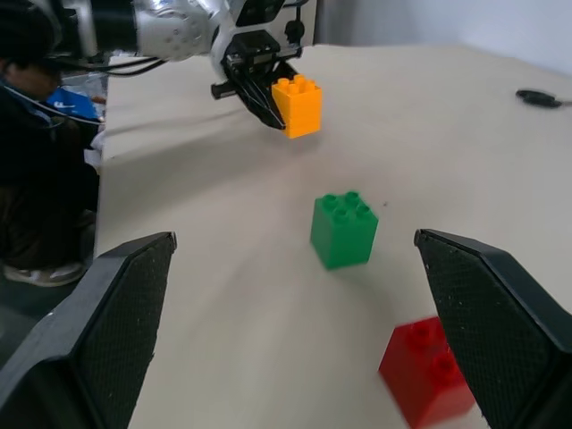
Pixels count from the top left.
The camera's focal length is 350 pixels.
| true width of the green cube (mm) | 42 |
